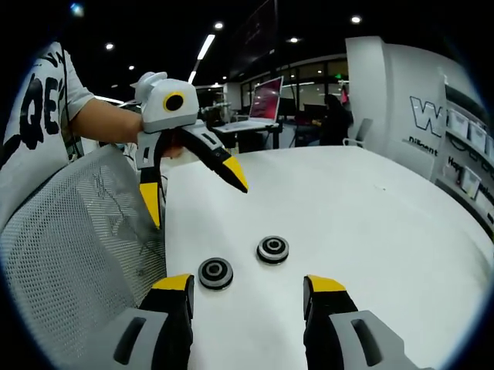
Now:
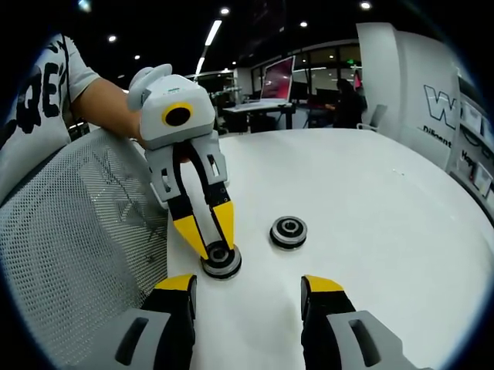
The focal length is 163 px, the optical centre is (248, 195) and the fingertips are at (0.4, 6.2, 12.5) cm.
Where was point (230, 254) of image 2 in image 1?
[223, 269]
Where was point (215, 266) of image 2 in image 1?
[210, 278]
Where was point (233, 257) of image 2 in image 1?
[226, 271]
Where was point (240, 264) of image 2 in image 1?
[232, 278]
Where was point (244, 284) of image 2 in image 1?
[236, 295]
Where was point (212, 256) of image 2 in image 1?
[208, 270]
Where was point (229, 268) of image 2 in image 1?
[222, 281]
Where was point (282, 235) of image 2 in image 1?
[267, 252]
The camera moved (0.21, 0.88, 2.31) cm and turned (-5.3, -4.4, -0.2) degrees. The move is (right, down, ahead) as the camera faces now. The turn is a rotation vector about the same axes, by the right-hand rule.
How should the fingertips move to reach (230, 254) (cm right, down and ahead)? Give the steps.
Same point in image 1: (223, 269)
Lens distortion: small
Without the rotation = (223, 269) rotated by (5.3, 4.4, 0.2) degrees = (236, 251)
Disparity in x = 236 - 230 = 6 px, too small to triangulate
Depth by eye ≈ 15.6 cm
Right of the camera ≈ -1.9 cm
Down from the camera ≈ 6.0 cm
From the fingertips = (right, down, depth) - fingertips = (-1.9, 6.0, 15.6) - (0.4, 6.2, 12.5) = (-2.3, -0.2, 3.1) cm
Between the fingers? no
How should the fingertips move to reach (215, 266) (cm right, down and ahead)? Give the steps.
Same point in image 1: (210, 278)
Lens distortion: too large to triangulate
Depth by eye ≈ 14.6 cm
Right of the camera ≈ -3.2 cm
Down from the camera ≈ 6.9 cm
From the fingertips = (right, down, depth) - fingertips = (-3.2, 6.9, 14.6) - (0.4, 6.2, 12.5) = (-3.6, 0.7, 2.1) cm
Between the fingers? no
